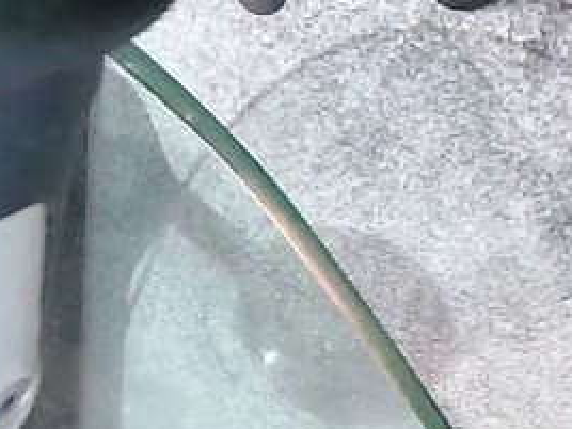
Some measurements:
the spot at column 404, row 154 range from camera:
0.593 m.
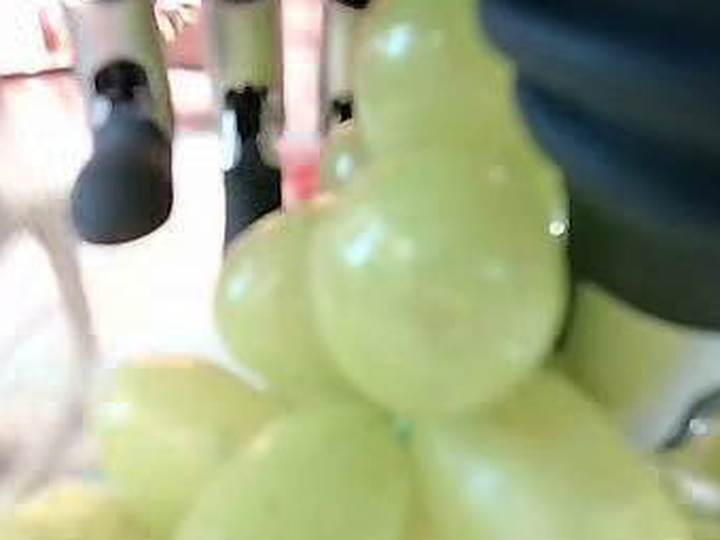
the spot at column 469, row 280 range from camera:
0.059 m.
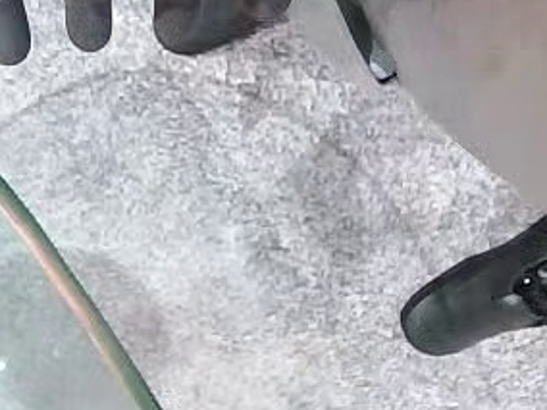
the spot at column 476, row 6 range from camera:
0.099 m.
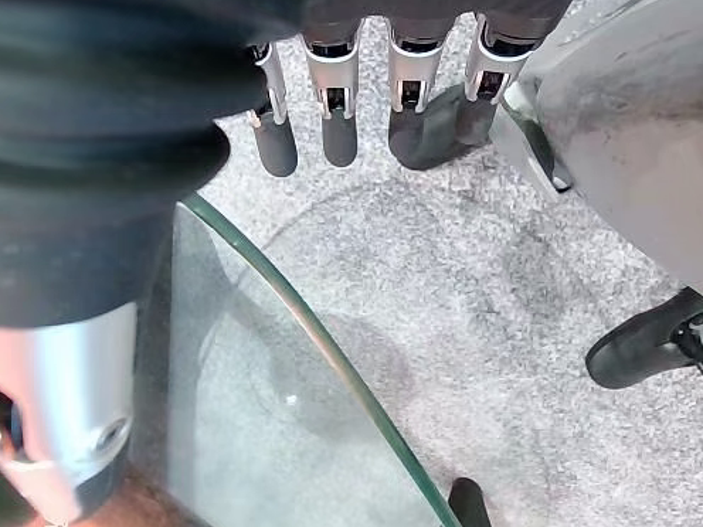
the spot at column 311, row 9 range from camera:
0.061 m.
